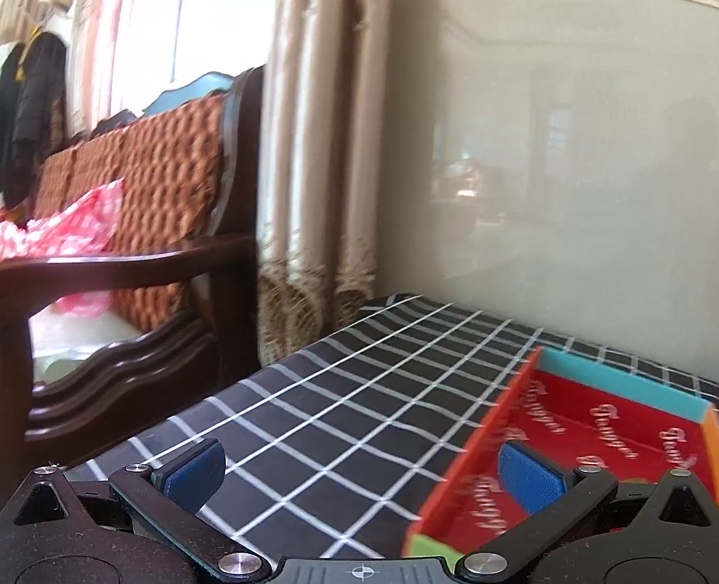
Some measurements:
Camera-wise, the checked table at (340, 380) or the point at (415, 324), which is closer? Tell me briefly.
The checked table at (340, 380).

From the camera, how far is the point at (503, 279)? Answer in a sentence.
Its depth is about 57.9 cm.

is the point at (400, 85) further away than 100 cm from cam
no

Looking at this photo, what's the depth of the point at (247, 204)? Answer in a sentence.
The point at (247, 204) sits about 68.9 cm away.

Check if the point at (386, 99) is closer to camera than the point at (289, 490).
no

